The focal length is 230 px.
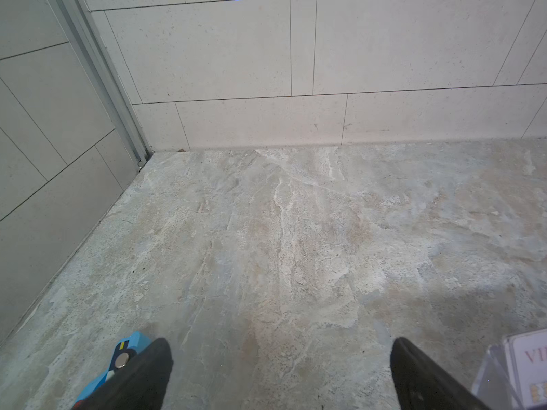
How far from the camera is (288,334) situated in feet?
0.638

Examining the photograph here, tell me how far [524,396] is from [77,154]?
0.528 meters

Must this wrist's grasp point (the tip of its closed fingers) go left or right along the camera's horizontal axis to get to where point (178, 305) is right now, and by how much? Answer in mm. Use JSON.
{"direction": "left", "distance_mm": 95}

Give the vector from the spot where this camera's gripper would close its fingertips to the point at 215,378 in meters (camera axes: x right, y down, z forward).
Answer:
(-0.047, 0.072, 0.084)

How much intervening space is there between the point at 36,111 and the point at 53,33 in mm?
114

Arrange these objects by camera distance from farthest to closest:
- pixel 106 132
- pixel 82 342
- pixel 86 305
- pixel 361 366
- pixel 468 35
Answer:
pixel 106 132, pixel 468 35, pixel 86 305, pixel 82 342, pixel 361 366

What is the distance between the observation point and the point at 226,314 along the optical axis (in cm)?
21.2

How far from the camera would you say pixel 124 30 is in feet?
1.235

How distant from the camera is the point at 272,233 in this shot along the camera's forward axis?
0.919 feet

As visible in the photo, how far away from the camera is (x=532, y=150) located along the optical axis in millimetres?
368

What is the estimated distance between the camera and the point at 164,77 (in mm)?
412

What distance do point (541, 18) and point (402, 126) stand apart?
203 millimetres

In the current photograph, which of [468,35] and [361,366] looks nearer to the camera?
[361,366]

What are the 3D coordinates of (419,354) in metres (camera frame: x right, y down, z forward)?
(0.050, 0.048, 0.074)

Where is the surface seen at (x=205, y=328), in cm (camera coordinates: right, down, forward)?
(-6.2, 10.5, 20.4)

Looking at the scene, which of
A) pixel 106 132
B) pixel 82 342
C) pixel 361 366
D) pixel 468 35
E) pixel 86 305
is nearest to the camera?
pixel 361 366

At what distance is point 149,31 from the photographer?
0.375 meters

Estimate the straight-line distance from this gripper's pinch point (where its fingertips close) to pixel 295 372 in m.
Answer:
0.108

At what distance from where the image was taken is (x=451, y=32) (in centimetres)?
34.9

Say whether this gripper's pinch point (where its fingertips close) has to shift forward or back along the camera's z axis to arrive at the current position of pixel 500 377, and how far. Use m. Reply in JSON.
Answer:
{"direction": "forward", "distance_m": 0.024}

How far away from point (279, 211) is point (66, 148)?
32.7 cm

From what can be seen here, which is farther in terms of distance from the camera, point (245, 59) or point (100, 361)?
point (245, 59)

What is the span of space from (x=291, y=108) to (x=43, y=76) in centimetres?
35.7

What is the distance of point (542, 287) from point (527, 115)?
1.178 ft

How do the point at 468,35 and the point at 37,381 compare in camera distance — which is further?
the point at 468,35

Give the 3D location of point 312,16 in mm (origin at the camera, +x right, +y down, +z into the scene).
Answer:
(58, -258, 351)

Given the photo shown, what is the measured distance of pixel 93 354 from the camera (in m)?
0.196
